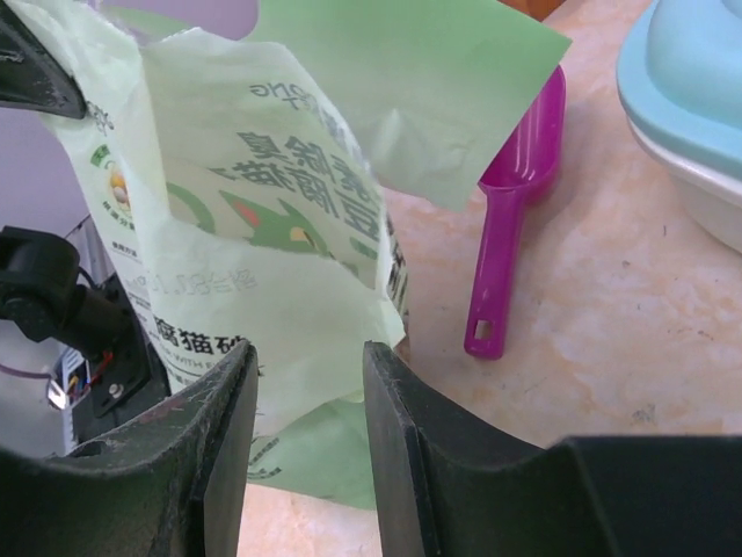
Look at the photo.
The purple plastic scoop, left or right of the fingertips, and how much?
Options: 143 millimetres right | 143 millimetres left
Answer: 143 millimetres right
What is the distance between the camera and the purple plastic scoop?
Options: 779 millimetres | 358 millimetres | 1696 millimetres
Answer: 358 millimetres
